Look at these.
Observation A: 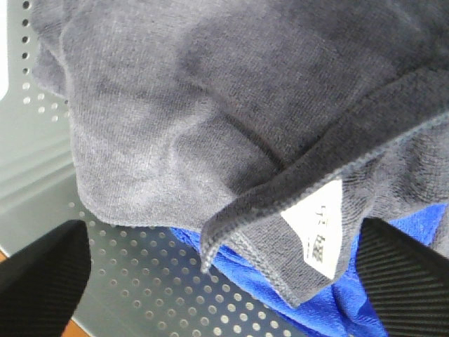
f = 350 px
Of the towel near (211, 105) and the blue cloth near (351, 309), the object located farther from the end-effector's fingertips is the blue cloth.
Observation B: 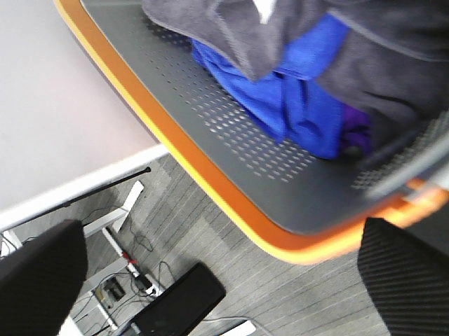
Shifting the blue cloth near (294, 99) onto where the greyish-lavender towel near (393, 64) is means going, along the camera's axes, 7 centimetres to the right, 2 centimetres up and 7 centimetres back.
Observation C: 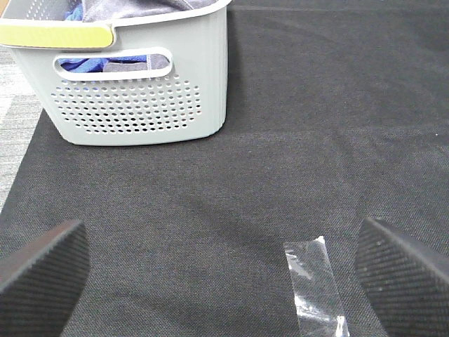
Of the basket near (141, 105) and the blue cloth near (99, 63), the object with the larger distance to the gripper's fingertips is the blue cloth.
